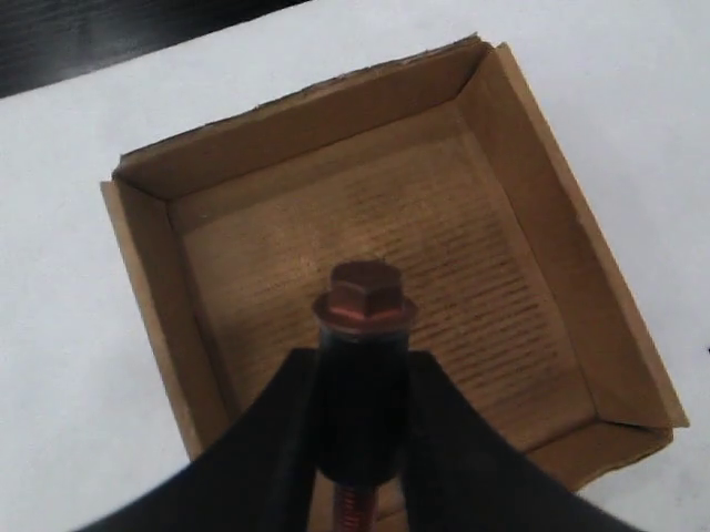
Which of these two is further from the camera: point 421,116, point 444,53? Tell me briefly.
Looks like point 421,116.
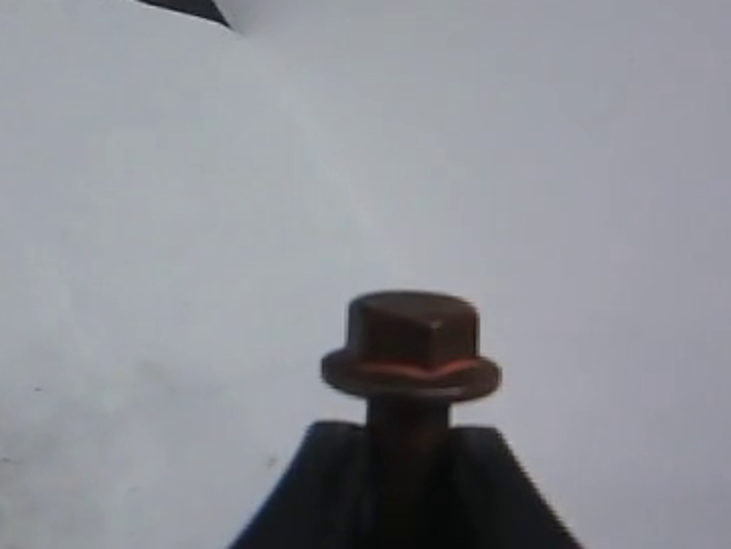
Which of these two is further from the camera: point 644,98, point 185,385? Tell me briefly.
Looks like point 644,98.
